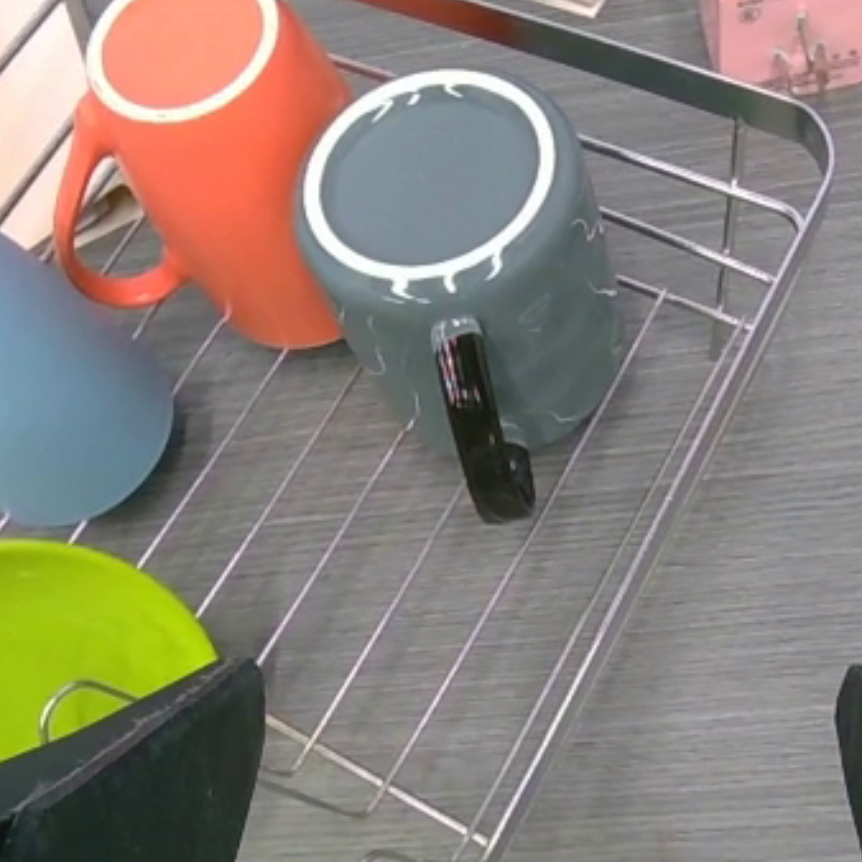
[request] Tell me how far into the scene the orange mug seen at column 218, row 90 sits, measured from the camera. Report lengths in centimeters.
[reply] 27.3 cm
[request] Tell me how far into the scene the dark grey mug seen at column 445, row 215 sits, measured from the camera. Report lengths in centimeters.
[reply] 26.5 cm
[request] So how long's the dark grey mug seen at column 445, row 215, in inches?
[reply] 4.6 in
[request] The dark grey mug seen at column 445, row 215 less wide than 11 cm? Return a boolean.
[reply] true
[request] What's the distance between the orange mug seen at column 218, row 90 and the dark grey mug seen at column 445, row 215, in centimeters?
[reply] 7.5 cm
